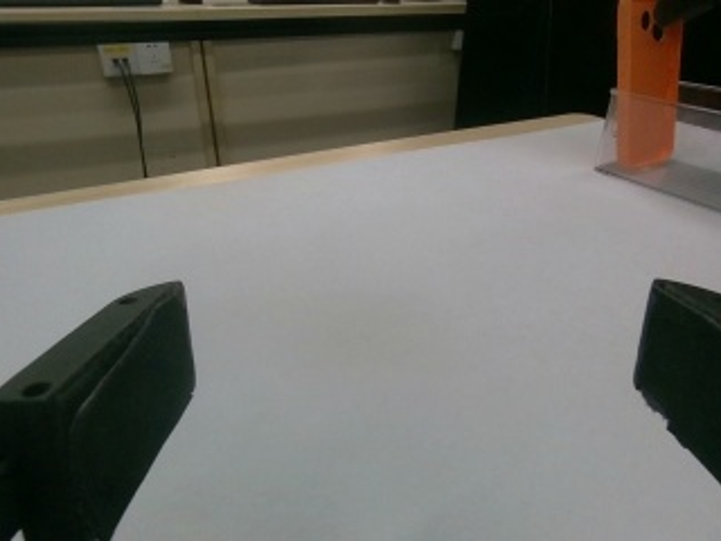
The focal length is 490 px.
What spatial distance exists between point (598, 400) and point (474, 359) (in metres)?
0.055

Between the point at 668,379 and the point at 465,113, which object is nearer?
the point at 668,379

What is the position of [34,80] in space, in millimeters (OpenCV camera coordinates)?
(-774, -453, 1153)

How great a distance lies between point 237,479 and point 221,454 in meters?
0.013

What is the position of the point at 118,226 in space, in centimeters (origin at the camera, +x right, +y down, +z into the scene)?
(-16.9, -3.1, 34.1)

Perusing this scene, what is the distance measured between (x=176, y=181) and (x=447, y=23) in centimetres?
140.1

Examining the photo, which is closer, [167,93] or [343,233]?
[343,233]

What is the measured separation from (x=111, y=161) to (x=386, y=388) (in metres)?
1.348

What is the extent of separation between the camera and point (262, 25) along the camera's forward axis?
4.434ft

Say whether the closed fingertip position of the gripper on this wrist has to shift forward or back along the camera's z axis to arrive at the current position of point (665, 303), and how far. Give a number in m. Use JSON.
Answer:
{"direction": "back", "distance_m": 0.029}

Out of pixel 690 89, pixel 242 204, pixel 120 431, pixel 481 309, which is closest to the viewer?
pixel 120 431

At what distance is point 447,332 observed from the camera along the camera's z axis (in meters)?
0.246

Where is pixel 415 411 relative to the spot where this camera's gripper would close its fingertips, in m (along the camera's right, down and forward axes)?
(0.011, 0.052, 0.089)

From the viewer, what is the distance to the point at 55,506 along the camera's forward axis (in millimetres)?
61

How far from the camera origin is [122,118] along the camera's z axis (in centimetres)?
128.7

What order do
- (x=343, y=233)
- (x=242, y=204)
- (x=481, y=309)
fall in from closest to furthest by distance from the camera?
(x=481, y=309), (x=343, y=233), (x=242, y=204)

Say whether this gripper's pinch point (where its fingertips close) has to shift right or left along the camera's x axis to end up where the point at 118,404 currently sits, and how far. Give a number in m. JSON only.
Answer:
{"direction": "left", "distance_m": 0.046}

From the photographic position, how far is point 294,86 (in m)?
1.509

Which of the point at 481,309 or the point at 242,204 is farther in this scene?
the point at 242,204

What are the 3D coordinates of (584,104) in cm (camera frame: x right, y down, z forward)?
(60.4, -44.7, 130.3)

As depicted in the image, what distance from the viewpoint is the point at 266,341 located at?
0.238 m

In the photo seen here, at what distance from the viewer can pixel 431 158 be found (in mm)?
473

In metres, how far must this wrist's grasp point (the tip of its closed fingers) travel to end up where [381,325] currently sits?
0.139

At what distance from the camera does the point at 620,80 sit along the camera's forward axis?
0.424 meters

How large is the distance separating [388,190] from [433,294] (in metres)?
0.151

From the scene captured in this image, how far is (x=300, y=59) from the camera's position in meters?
1.477

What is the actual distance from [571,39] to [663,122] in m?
1.042
